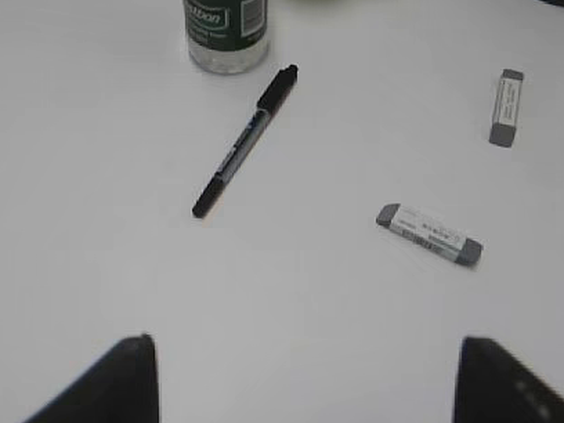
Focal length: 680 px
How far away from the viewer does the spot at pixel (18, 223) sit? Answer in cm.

Close to 41.5 centimeters.

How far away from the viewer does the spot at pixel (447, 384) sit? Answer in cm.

Close to 37.1 centimeters.

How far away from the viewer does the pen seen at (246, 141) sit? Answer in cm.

Close to 44.7 centimeters.

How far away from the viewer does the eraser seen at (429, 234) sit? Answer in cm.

Close to 41.2 centimeters.

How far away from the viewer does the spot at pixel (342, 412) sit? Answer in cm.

Close to 36.1 centimeters.

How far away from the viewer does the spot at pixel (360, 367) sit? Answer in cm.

Close to 37.4 centimeters.

